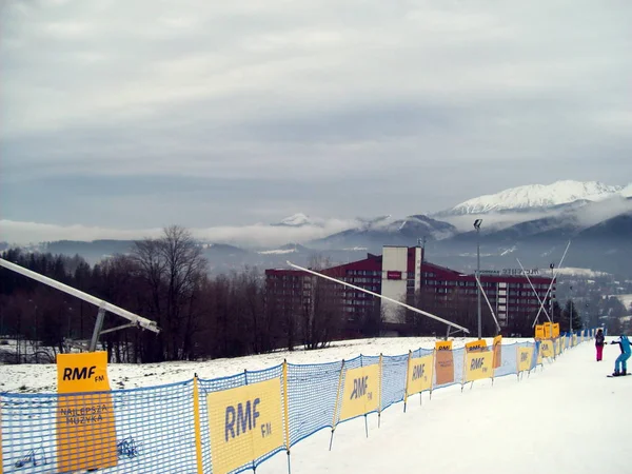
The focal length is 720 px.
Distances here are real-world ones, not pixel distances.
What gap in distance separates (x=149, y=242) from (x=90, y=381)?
6593cm

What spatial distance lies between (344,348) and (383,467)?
179 ft

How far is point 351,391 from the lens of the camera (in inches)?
564

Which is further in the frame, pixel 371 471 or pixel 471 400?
pixel 471 400

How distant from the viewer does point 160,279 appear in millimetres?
72062

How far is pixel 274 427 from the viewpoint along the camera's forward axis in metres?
11.4

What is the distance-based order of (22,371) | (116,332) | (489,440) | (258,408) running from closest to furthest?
(258,408) → (489,440) → (22,371) → (116,332)

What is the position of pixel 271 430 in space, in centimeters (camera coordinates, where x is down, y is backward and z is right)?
(303, -1123, -70)

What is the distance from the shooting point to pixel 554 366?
34.7m

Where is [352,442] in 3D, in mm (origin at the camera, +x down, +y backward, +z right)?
(3905, -13586, 689)

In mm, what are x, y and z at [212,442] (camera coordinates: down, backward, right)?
(2767, -9625, -1394)

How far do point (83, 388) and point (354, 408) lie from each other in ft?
17.7

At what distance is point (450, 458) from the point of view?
1198 cm

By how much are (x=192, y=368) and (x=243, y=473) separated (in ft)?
118

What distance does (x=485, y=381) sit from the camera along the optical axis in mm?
26391

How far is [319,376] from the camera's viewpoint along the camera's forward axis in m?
13.5

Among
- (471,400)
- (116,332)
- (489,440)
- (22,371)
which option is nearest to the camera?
(489,440)

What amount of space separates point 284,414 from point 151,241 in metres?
67.3

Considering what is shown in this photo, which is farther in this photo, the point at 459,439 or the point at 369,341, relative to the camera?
the point at 369,341

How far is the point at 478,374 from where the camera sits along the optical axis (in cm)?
2500

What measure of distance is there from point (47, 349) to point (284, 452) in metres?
67.6

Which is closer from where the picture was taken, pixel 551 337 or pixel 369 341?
pixel 551 337

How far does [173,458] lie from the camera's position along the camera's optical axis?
9.73 metres
